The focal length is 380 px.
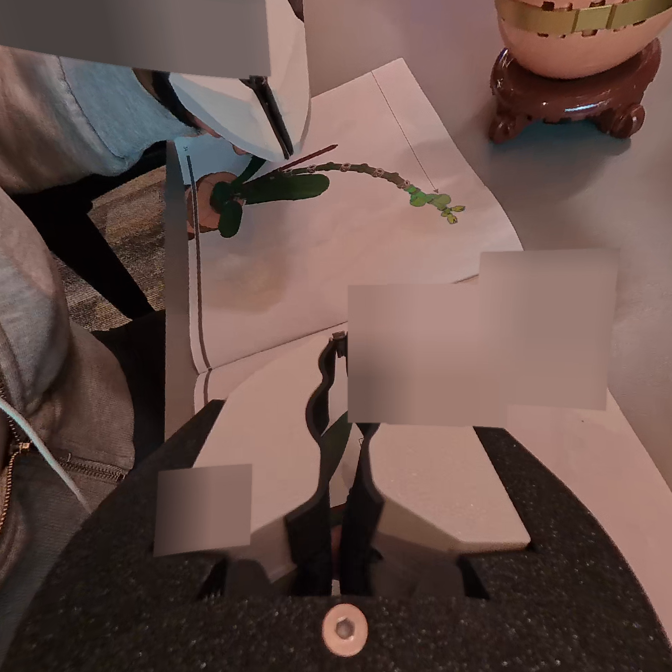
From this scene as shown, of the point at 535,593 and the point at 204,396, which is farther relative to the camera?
the point at 204,396

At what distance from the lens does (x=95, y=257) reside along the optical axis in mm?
448

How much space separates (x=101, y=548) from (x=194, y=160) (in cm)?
29.8

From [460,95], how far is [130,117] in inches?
8.42

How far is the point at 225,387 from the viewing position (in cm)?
19.5

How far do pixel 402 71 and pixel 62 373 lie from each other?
313mm

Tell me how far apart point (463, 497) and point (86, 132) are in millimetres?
321

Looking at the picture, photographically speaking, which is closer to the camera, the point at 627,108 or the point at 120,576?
the point at 120,576

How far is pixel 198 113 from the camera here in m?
0.17

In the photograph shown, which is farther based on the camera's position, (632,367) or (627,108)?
(627,108)

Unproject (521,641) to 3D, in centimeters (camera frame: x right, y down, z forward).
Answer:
(2.4, 3.9, 4.4)

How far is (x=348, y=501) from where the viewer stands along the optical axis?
0.15m

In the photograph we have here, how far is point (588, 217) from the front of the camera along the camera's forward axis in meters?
0.19

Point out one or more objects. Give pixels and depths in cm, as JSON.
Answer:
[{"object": "pink brick-built pot", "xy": [581, 12], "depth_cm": 16.2}, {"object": "open booklet", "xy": [386, 247], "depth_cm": 21.1}]

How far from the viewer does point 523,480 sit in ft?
0.23

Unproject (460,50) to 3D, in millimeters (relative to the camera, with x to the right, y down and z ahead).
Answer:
(87, -193, 278)

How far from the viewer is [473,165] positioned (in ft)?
0.73

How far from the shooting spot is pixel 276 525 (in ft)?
0.21
